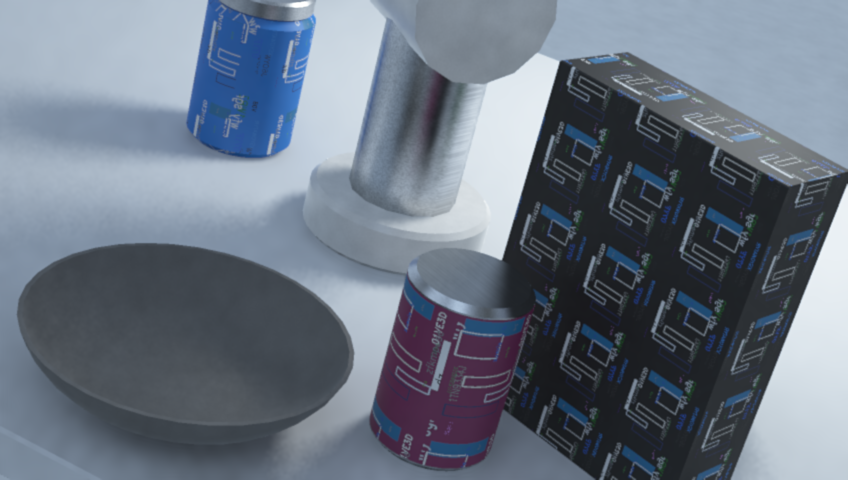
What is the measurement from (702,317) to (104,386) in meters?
0.34

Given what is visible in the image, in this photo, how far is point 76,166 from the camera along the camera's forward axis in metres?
1.11

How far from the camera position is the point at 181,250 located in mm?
949

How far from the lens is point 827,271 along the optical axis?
125.7 cm

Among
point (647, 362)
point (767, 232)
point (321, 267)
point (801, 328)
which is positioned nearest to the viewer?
point (767, 232)

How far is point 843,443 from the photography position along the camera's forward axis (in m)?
1.01

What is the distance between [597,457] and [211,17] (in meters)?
0.47

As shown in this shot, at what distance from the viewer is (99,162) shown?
112.4cm

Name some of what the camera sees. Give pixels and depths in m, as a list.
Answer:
- can [451, 358]: 0.840 m

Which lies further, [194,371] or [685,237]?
[194,371]

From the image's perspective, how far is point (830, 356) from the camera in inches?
44.18

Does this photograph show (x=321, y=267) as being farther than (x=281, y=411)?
Yes

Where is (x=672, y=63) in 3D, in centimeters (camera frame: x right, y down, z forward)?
(64.4, -45.8, 397.7)

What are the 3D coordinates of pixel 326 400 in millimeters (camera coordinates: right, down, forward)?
(-53, 87, 835)

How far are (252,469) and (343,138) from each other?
0.48m

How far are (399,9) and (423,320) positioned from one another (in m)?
0.26

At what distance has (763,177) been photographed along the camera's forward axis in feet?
2.59

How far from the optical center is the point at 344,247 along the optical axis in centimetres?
107.5
